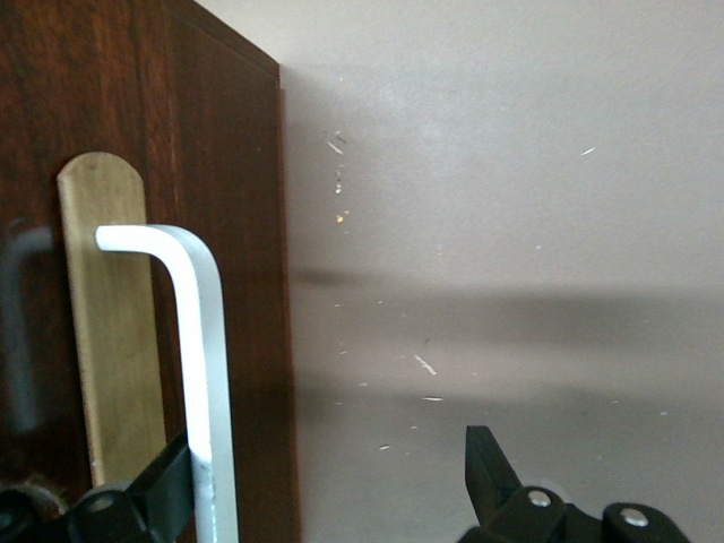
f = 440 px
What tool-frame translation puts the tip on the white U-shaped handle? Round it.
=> left by 4 cm, up by 7 cm and back by 4 cm
